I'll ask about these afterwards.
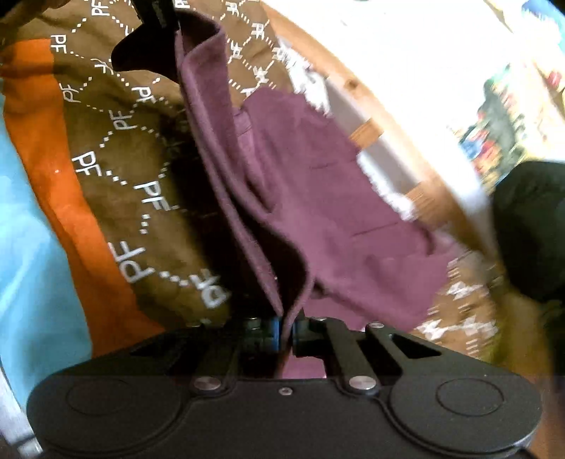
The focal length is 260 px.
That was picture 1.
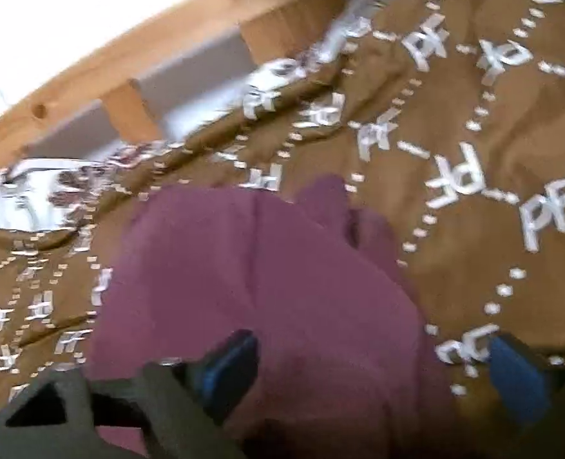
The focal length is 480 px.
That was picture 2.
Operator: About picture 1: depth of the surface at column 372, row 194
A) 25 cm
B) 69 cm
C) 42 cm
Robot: C)
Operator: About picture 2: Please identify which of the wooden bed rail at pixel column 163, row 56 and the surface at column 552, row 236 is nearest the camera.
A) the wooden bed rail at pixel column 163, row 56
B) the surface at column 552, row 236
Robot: B)
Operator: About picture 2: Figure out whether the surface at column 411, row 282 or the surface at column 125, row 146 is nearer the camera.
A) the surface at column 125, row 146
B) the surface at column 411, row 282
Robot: B)
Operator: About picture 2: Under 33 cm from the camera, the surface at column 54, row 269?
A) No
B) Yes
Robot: A)
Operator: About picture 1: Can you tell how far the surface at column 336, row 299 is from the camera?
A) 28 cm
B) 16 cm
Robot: A)
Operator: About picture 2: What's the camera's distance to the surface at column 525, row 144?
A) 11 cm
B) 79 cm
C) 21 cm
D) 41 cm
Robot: C)
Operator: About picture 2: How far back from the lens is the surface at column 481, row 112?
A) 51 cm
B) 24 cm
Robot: B)
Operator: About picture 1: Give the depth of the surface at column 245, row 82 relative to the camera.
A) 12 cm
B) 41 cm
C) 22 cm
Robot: B)
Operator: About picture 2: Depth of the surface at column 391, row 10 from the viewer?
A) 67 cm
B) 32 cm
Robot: B)
